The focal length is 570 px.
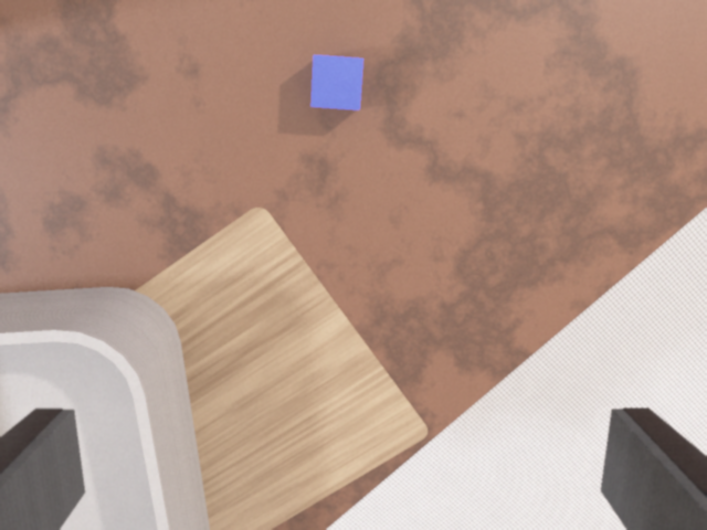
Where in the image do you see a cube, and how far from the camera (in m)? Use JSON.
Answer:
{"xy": [336, 82], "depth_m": 0.368}

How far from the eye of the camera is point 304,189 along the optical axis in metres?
0.419

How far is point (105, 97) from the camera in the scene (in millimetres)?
398

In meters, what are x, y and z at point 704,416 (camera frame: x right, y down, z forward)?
(0.768, 0.333, 1.239)

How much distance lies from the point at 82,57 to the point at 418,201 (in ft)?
0.840

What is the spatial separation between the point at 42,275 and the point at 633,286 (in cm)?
108.1

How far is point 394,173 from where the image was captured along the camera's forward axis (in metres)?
0.417

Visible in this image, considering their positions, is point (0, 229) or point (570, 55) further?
point (0, 229)

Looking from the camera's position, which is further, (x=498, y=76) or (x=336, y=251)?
(x=336, y=251)

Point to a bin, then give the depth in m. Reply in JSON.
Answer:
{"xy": [108, 401], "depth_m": 0.461}

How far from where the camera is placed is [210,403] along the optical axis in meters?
0.467

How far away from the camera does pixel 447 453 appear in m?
1.253

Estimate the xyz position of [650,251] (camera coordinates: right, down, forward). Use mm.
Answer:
(229, -11, 437)

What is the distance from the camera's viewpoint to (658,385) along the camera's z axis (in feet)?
3.989

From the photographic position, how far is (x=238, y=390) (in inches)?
18.26

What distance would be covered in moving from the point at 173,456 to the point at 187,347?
83 mm

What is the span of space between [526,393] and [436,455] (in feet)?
0.787

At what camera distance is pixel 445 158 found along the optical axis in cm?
41.5
